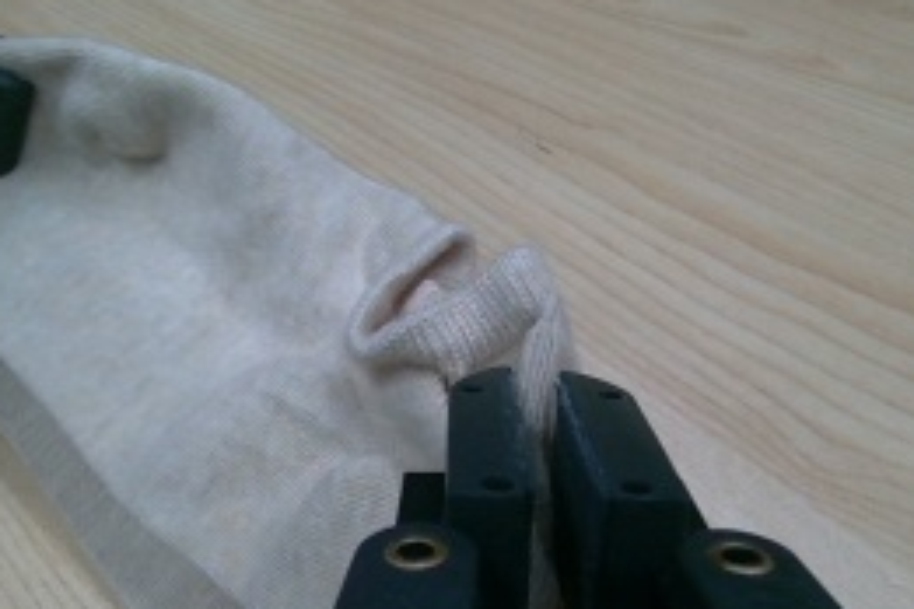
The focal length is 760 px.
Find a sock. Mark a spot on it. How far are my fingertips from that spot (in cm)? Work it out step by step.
Where the fingertips would meet: pixel (531, 453), depth ≈ 11.2 cm
Sock: pixel (232, 313), depth ≈ 14.7 cm
Forward = object depth - fingertip depth = 14.7 - 11.2 = 3.5 cm
Right of the fingertips ≈ -5.5 cm
Down from the fingertips ≈ -2.5 cm
Distance = √(forward² + right² + down²) = √(3.5² + (-5.5)² + (-2.5)²) = 7.0 cm
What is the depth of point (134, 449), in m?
0.127
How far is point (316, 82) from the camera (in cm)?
28.5
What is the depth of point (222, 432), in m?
0.122
